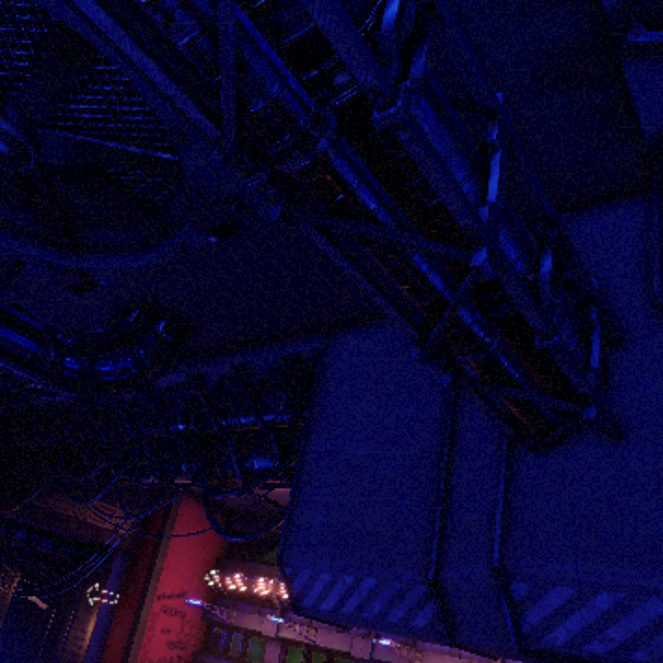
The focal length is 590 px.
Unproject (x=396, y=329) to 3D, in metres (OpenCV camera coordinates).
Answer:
(1.10, 0.03, 10.92)

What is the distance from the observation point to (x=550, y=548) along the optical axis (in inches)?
243

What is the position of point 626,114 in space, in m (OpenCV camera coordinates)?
(3.02, -2.20, 6.94)

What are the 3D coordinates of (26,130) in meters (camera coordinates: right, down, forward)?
(-3.60, -2.32, 6.94)

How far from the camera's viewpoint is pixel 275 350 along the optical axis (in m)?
12.6

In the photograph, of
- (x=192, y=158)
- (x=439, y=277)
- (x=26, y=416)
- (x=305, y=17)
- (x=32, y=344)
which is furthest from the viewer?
(x=26, y=416)

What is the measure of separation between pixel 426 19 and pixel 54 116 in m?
5.15

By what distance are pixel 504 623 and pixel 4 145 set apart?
7.96 m

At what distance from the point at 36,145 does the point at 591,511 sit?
24.3 ft

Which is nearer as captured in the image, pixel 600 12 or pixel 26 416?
pixel 600 12

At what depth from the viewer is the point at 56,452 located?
19464 millimetres

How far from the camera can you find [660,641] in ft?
18.6

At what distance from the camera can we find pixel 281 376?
1350cm

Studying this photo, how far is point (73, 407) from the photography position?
18.6 m

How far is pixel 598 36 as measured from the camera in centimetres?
627

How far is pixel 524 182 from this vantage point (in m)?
5.09

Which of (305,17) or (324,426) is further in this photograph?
(324,426)

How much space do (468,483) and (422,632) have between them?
2.55 metres

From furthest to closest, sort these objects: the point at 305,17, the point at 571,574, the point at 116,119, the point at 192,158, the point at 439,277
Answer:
the point at 116,119, the point at 192,158, the point at 571,574, the point at 439,277, the point at 305,17

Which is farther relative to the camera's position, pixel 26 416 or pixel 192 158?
pixel 26 416

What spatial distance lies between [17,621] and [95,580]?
791cm

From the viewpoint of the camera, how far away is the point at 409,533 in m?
8.68

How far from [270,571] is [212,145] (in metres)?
25.0
